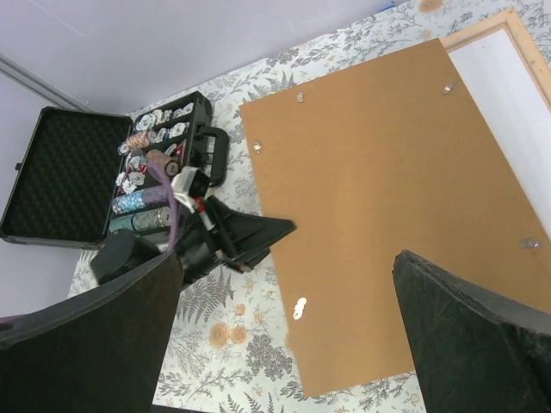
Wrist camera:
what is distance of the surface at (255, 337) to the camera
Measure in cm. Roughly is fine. 58 cm
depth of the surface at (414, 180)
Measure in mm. 441 mm
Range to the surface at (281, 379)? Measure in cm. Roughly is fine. 53 cm
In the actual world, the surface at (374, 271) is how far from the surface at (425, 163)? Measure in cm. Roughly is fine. 15 cm
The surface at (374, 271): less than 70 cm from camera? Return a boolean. True
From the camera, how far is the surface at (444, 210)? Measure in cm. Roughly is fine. 42 cm
